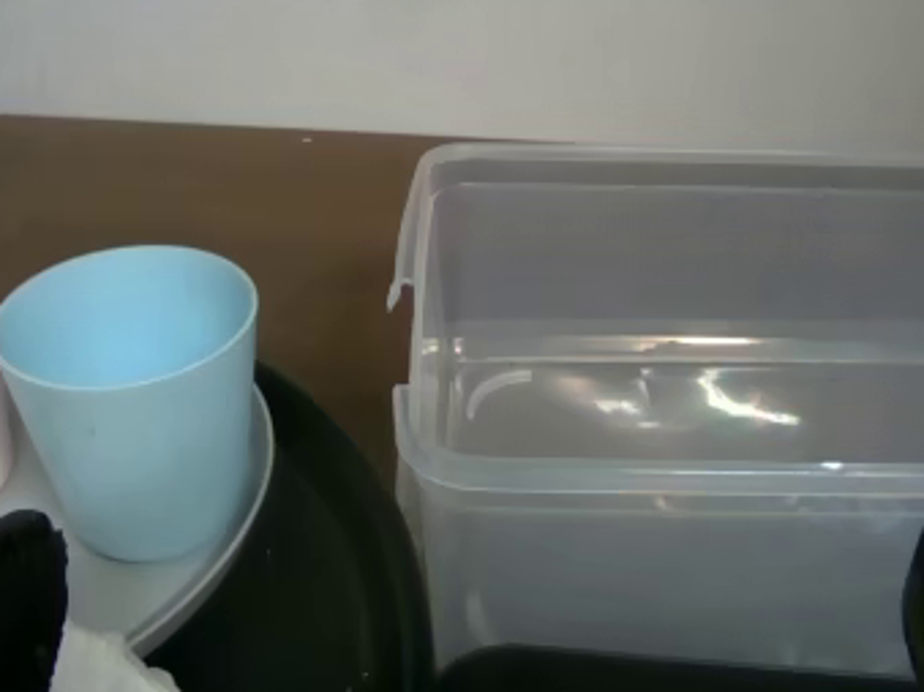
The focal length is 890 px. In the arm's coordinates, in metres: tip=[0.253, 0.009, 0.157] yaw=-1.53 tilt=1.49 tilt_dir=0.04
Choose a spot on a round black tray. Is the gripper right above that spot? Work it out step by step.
Round black tray: pixel (303, 647)
Where the gripper would land: below the picture
Error right in the picture ~ -0.051 m
Error up in the picture ~ 0.107 m
Picture right, in the arm's axes = (cos(yaw), sin(yaw)) = (cos(-1.53), sin(-1.53)) = (0.041, -0.999)
Picture up, in the arm's axes = (-sin(yaw), cos(yaw)) = (0.999, 0.041)
Move = error right * picture right + error up * picture up = -0.051 * (0.041, -0.999) + 0.107 * (0.999, 0.041) = (0.105, 0.055) m
Target = tip + move = (0.253, 0.009) + (0.105, 0.055) = (0.358, 0.064) m
Length of the move = sqrt(0.105**2 + 0.055**2) = 0.119 m
Lined up (within 0.02 m)? 0.119 >= 0.02, so no
